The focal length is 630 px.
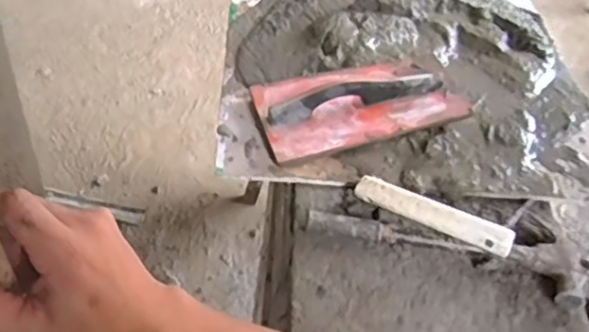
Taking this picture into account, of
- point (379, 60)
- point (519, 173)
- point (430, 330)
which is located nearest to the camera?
point (430, 330)

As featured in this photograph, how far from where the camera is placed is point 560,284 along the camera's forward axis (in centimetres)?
81.7

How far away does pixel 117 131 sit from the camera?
2.07 meters

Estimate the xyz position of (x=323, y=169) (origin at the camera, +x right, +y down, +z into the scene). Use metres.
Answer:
(0.035, 0.005, 0.896)

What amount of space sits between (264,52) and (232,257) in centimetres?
84.9

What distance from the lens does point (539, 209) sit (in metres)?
0.91

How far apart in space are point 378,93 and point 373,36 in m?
0.18

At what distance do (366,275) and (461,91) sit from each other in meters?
0.37

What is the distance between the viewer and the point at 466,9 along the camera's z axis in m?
1.16

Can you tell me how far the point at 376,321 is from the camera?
763 mm

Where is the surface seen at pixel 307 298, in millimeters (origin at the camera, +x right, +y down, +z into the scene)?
(11, 155, 761)

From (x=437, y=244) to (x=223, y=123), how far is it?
0.34m

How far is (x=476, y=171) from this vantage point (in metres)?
0.93

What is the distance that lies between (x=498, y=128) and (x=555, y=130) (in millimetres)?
88

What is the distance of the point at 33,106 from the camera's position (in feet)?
7.00

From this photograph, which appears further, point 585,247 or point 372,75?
point 585,247

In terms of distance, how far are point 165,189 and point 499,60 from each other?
1153 millimetres

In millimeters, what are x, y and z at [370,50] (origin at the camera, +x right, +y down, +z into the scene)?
(117, -187, 1049)

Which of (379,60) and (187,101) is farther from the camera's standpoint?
(187,101)

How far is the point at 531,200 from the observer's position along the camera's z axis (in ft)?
3.00

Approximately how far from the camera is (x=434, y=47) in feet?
3.55

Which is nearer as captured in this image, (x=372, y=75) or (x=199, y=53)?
(x=372, y=75)

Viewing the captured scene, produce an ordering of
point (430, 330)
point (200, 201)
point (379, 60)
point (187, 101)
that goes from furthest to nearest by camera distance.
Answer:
1. point (187, 101)
2. point (200, 201)
3. point (379, 60)
4. point (430, 330)
